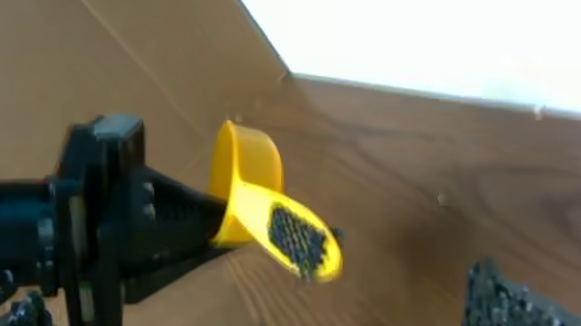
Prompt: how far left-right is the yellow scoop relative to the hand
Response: right by 0.9 cm

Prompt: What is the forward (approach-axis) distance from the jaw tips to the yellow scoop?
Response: 6.9 cm

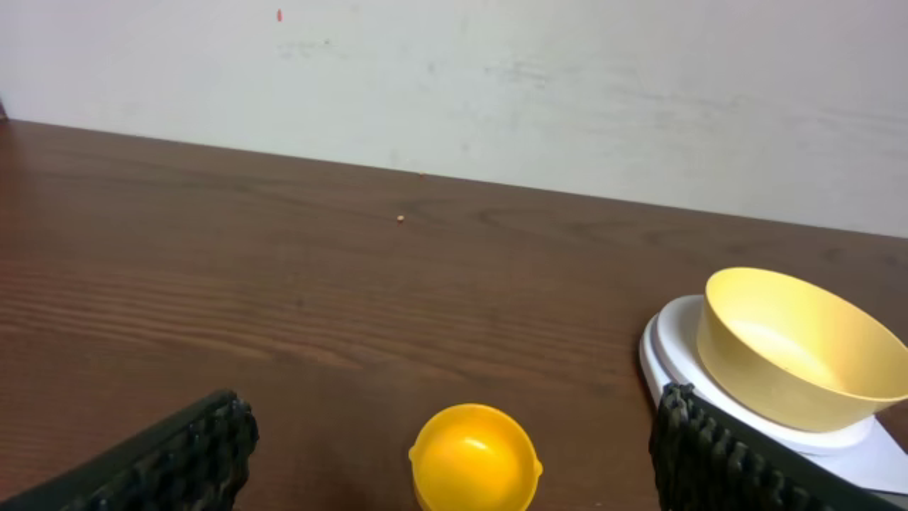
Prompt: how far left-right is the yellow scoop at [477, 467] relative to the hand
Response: right by 1.1 cm

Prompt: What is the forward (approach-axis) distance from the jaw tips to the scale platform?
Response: 13.0 cm

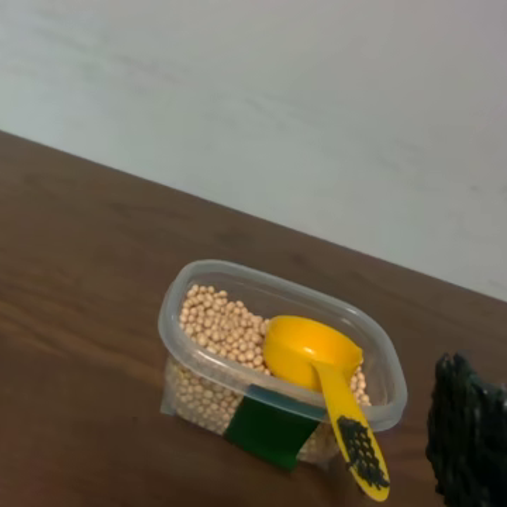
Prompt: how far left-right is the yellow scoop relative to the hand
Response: right by 7.5 cm

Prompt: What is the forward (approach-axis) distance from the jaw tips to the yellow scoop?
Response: 16.6 cm

